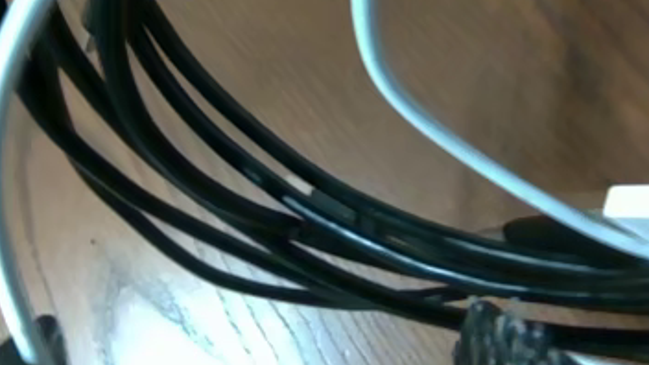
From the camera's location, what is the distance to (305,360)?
263 millimetres

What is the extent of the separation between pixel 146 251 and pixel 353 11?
154mm

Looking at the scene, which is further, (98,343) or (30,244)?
(30,244)

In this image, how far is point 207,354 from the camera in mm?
275

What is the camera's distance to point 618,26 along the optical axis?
254 millimetres

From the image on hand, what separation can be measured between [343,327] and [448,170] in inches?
3.15

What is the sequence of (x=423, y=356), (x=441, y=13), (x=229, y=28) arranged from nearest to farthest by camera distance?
1. (x=423, y=356)
2. (x=441, y=13)
3. (x=229, y=28)

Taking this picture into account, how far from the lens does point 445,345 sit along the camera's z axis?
0.25 m

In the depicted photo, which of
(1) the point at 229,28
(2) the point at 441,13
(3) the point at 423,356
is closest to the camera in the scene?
(3) the point at 423,356

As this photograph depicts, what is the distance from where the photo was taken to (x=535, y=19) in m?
0.26

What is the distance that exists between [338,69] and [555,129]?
0.316 ft

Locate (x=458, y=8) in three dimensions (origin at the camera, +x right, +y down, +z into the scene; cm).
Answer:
(5.9, -7.8, 27.3)

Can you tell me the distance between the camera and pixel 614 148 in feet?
0.81

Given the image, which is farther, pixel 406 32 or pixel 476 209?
pixel 406 32

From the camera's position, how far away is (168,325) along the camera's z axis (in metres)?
0.28

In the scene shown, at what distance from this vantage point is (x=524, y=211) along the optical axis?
0.25 meters

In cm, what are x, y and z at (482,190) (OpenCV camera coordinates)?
(6.4, 0.3, 25.7)

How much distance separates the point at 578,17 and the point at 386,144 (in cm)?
9.4

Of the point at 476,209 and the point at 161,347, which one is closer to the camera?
the point at 476,209

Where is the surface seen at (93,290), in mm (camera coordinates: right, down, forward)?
(-119, 56, 297)

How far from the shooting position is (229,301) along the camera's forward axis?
0.28 m

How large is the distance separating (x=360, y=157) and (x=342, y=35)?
0.06 m

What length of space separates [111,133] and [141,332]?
4.16 inches
